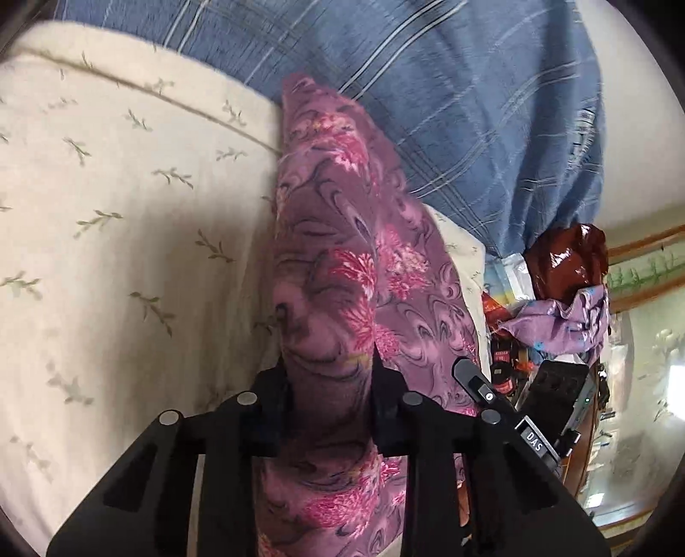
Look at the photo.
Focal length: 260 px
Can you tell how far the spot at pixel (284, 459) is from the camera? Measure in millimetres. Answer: 92 mm.
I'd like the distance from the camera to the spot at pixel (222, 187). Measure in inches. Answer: The spot at pixel (222, 187) sits about 6.0 in away.
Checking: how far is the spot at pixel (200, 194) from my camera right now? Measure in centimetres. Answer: Somewhere near 13.8 cm.
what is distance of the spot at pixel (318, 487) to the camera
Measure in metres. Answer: Roughly 0.088 m from the viewpoint.
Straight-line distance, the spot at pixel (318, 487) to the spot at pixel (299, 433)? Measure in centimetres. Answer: I get 2.9 cm.
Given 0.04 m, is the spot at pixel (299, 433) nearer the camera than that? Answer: no
